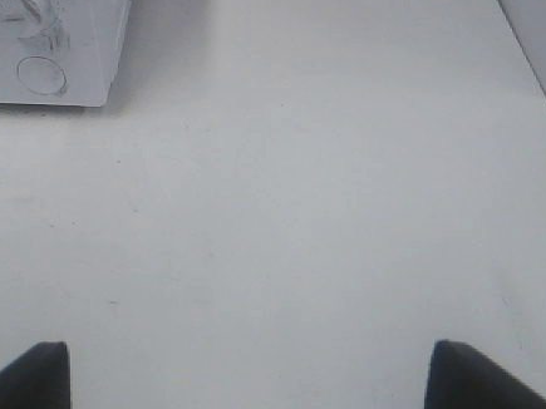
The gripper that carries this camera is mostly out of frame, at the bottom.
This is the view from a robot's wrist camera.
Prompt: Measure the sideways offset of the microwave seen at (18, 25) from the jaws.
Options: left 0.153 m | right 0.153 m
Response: left 0.153 m

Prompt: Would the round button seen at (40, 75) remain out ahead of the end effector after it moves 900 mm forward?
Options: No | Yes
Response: No

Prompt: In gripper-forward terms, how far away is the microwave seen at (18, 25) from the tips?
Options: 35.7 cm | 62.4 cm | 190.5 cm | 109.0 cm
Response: 35.7 cm

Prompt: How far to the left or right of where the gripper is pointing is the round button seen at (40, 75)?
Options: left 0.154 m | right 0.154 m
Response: left 0.154 m

